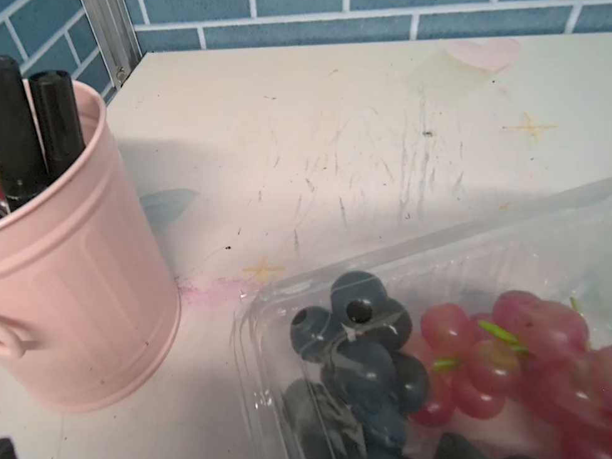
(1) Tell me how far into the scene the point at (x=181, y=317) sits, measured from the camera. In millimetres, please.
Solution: 220 millimetres
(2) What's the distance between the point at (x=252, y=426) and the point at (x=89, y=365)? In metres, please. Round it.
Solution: 0.07 metres
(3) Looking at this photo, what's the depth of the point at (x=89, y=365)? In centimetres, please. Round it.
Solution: 17 centimetres
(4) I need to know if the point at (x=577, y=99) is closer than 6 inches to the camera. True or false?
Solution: False
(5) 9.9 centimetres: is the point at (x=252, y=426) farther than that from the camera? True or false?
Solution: True
